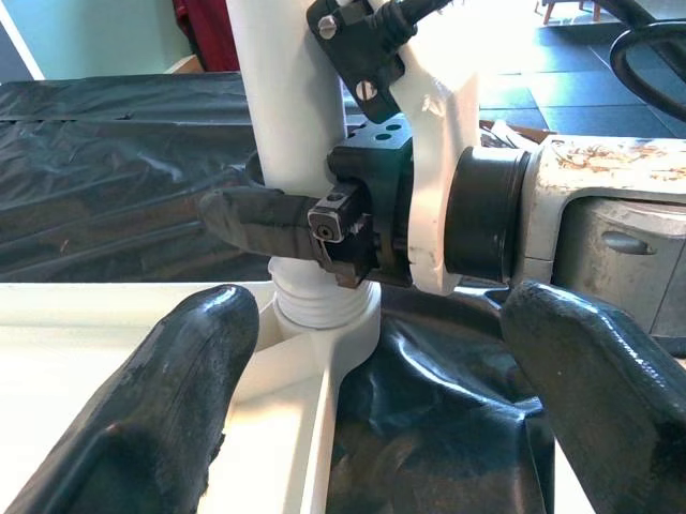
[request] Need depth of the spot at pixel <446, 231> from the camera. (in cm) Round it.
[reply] 13 cm
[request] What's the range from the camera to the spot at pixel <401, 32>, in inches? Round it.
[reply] 4 in
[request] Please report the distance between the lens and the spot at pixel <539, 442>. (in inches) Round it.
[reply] 7 in
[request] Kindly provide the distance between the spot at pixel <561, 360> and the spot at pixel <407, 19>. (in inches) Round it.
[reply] 3 in
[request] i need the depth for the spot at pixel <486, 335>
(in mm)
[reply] 231 mm
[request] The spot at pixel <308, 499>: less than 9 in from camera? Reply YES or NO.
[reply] YES
